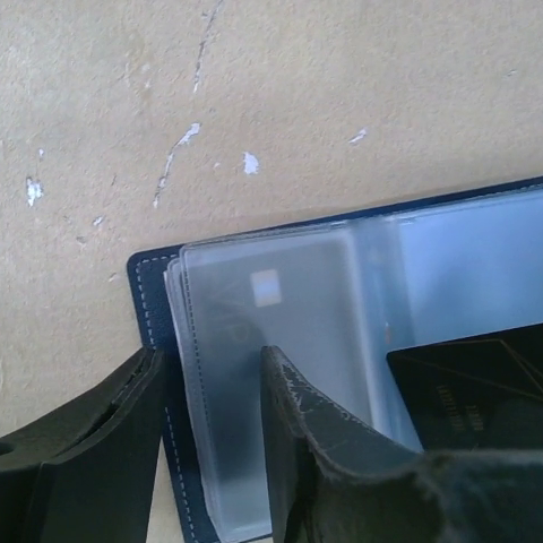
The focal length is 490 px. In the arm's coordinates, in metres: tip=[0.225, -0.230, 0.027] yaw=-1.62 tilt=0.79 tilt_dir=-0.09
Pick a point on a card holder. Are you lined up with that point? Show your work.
Card holder: at (481, 296)
Spot straight below the gripper: (211, 355)
Offset right in the picture ≈ 0.086 m
Offset up in the picture ≈ 0.018 m
Picture right, in the arm's axes = (cos(yaw), sin(yaw)) = (cos(-1.62), sin(-1.62)) = (-0.049, -0.999)
Picture up, in the arm's axes = (-sin(yaw), cos(yaw)) = (0.999, -0.049)
Move = offset right × picture right + offset up × picture up = 0.086 × (-0.049, -0.999) + 0.018 × (0.999, -0.049) = (0.014, -0.087) m
New position = tip + move = (0.225, -0.230) + (0.014, -0.087) = (0.239, -0.317) m
Length of the move = √(0.014² + (-0.087)²) = 0.088 m
Lined up (within 0.02 m)? 0.088 ≥ 0.02, so no
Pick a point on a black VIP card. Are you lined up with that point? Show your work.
Black VIP card: at (498, 389)
Spot straight below the gripper: (211, 355)
Offset right in the picture ≈ 0.078 m
Offset up in the picture ≈ -0.005 m
Picture right, in the arm's axes = (cos(yaw), sin(yaw)) = (cos(-1.62), sin(-1.62)) = (-0.049, -0.999)
Picture up, in the arm's axes = (-sin(yaw), cos(yaw)) = (0.999, -0.049)
Move = offset right × picture right + offset up × picture up = 0.078 × (-0.049, -0.999) + (-0.005) × (0.999, -0.049) = (-0.009, -0.078) m
New position = tip + move = (0.225, -0.230) + (-0.009, -0.078) = (0.216, -0.308) m
Length of the move = √((-0.009)² + (-0.078)²) = 0.079 m
Lined up (within 0.02 m)? 0.079 ≥ 0.02, so no
